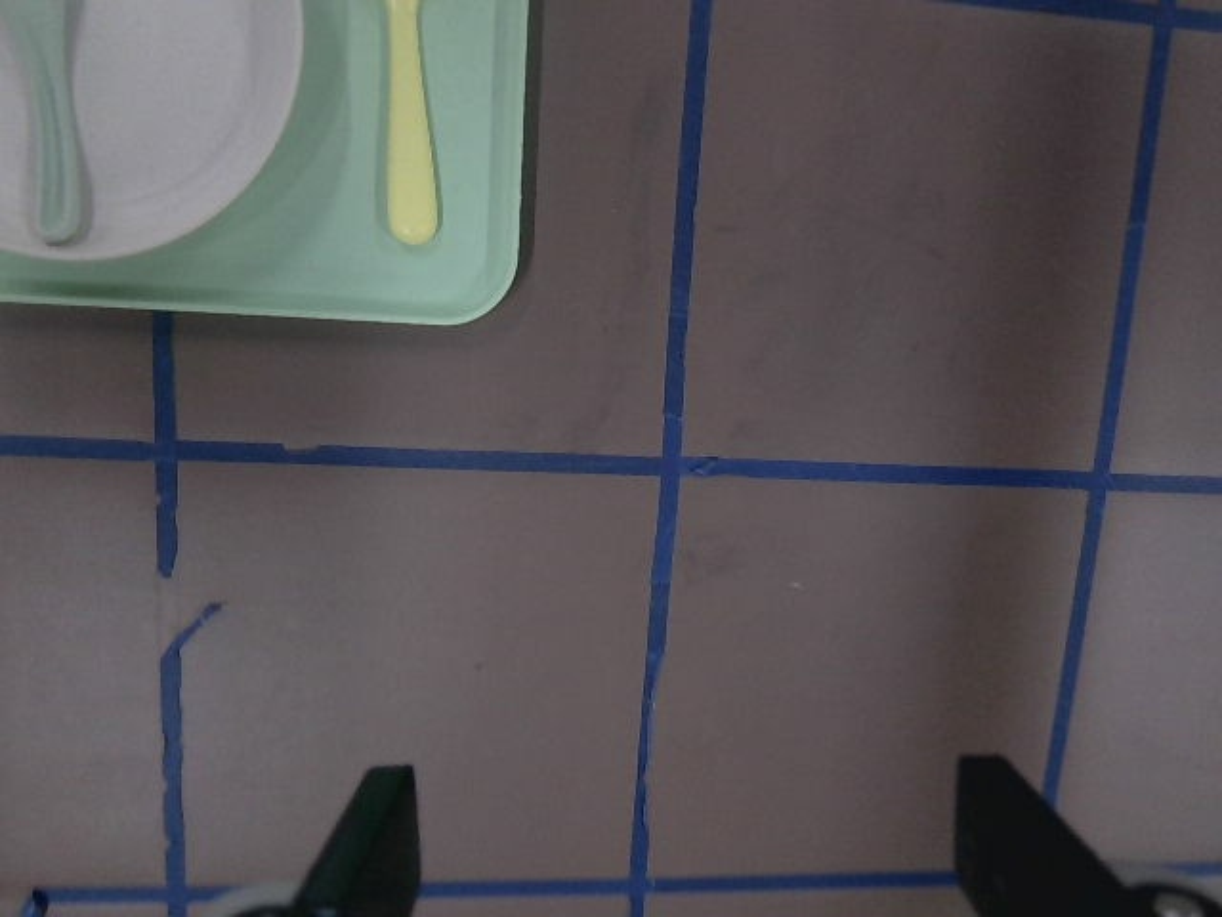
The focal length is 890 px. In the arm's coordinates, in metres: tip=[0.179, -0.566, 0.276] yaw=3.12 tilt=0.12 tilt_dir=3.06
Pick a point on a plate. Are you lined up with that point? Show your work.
Plate: at (184, 85)
Going straight down, the gripper lands at: (574, 513)
Offset right in the image ≈ -0.170 m
Offset up in the image ≈ 0.202 m
Image right, in the arm's axes = (cos(yaw), sin(yaw)) = (cos(3.12), sin(3.12)) = (-1.000, 0.022)
Image up, in the arm's axes = (-sin(yaw), cos(yaw)) = (-0.022, -1.000)
Move = offset right · image right + offset up · image up = -0.170 · (-1.000, 0.022) + 0.202 · (-0.022, -1.000) = (0.166, -0.206) m
New position = tip + move = (0.179, -0.566) + (0.166, -0.206) = (0.345, -0.772) m
Distance to move = √(0.166² + (-0.206)²) = 0.265 m
Lined up (within 0.02 m)? 0.265 ≥ 0.02, so no
